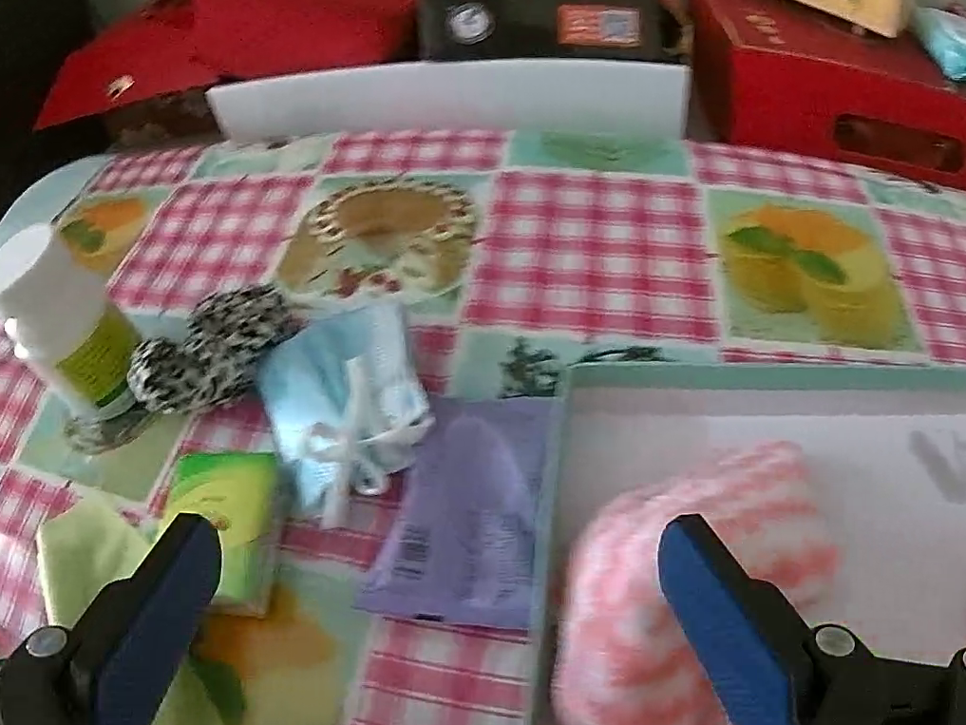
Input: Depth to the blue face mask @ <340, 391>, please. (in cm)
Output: From where the picture was taken, the blue face mask @ <340, 391> is about 23.6 centimeters away.
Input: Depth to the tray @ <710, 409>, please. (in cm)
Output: From where the picture was taken, the tray @ <710, 409> is about 21.9 centimeters away.
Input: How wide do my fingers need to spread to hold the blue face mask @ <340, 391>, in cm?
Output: The blue face mask @ <340, 391> measures 6.5 centimeters across.
